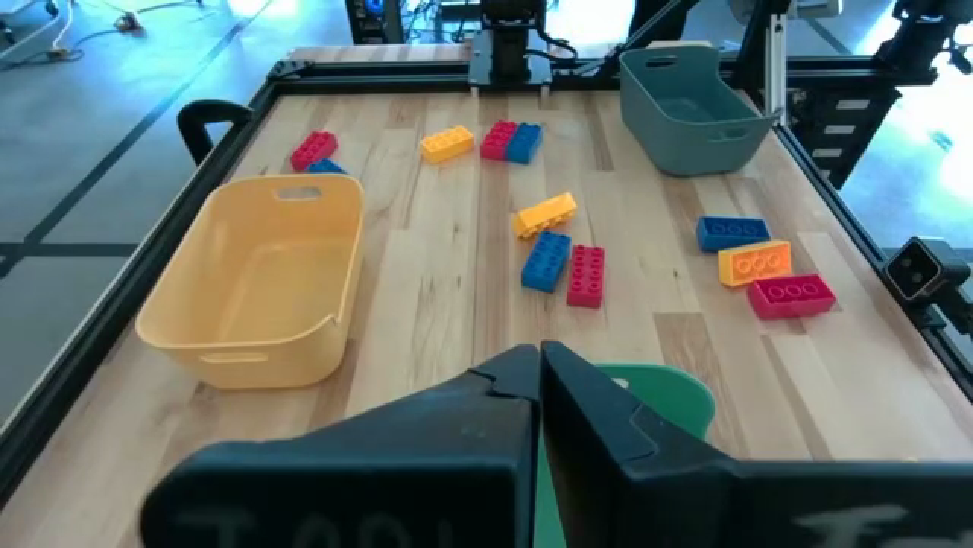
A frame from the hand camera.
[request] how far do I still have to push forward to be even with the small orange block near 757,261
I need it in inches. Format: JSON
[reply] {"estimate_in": 13.5}
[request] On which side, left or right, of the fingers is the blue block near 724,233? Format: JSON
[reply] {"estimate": "right"}
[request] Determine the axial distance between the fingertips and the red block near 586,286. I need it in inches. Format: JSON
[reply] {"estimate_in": 12.7}
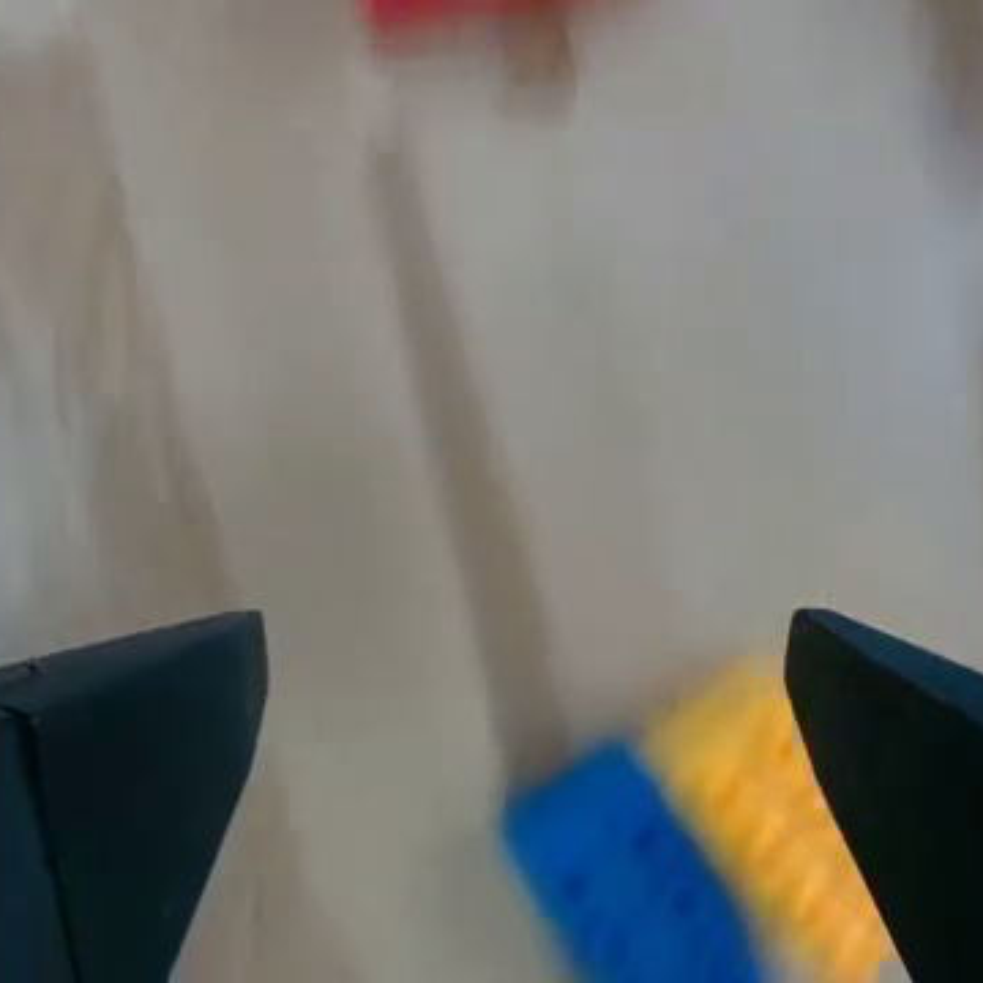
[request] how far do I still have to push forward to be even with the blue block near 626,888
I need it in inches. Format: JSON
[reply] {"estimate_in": 1.4}
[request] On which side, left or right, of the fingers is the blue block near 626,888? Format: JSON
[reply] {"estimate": "right"}
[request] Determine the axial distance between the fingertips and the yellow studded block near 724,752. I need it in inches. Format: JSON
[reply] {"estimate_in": 1.8}
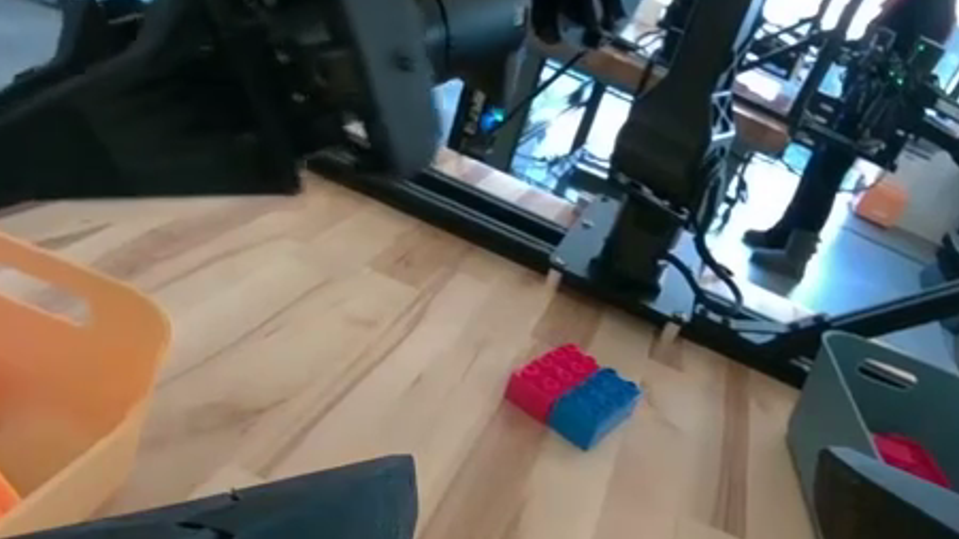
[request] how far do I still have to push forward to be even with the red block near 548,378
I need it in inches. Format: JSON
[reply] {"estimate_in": 12.1}
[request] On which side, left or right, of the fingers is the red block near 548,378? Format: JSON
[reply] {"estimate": "left"}
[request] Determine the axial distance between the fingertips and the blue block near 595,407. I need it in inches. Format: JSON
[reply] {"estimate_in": 11.4}
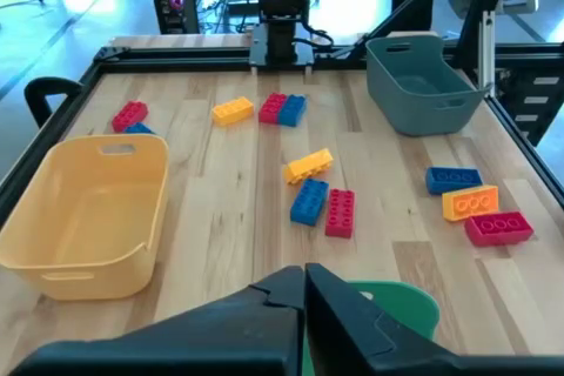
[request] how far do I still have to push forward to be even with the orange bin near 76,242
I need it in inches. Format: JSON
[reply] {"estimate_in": 12.4}
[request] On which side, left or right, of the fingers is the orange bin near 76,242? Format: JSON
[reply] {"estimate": "left"}
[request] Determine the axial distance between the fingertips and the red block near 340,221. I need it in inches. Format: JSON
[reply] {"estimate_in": 12.7}
